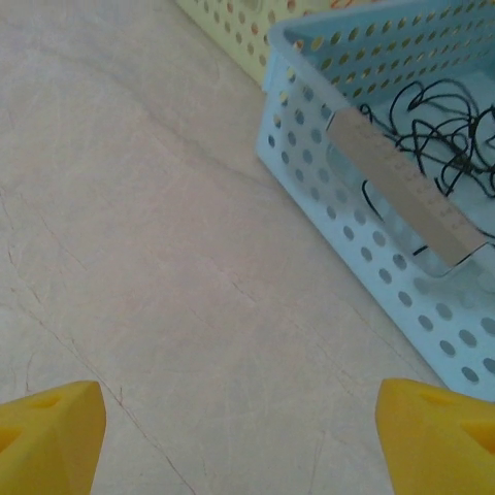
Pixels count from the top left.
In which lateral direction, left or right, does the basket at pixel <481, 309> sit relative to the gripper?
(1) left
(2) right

2

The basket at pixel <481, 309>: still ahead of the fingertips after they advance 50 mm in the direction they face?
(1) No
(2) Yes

2

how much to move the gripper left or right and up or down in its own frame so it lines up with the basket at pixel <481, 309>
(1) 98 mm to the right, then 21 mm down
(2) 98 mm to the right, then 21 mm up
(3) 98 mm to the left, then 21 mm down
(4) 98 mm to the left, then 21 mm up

1

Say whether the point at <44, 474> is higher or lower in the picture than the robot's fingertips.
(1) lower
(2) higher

1

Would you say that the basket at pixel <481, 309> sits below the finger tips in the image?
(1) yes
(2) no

2

